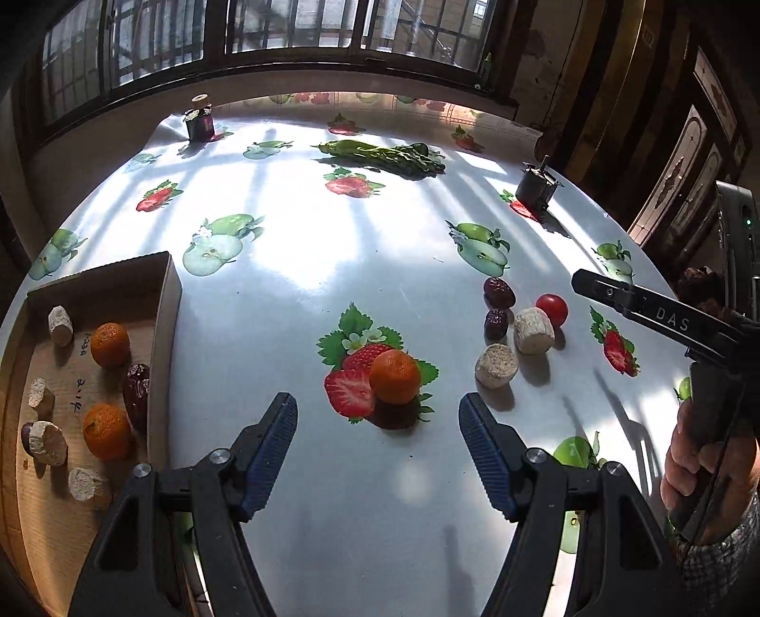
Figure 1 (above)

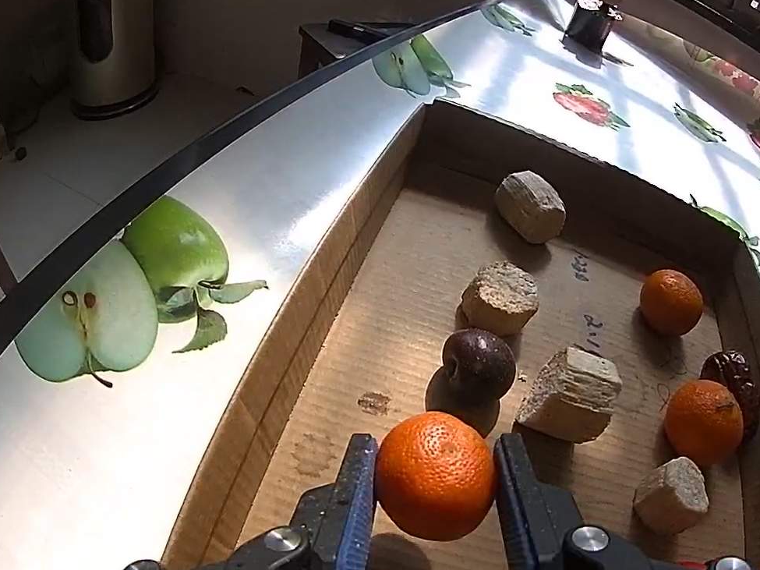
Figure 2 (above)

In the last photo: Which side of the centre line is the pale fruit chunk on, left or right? Right
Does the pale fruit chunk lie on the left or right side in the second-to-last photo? Right
